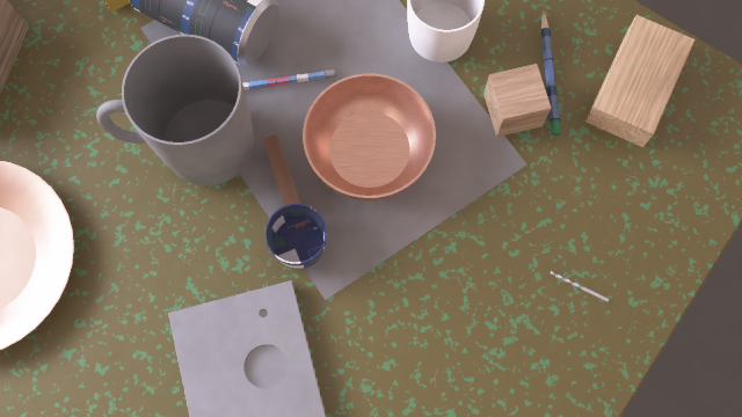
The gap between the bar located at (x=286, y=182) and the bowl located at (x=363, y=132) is 19 millimetres.
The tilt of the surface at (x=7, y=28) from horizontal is 90 deg.
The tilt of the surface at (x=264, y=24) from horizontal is 90 deg.
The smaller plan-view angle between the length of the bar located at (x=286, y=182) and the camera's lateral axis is 71 deg.
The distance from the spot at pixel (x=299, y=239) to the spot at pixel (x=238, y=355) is 111 millimetres.
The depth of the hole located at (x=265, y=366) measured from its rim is 4 millimetres.
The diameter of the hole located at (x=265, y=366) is 36 millimetres.
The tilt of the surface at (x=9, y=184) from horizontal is 25 deg.
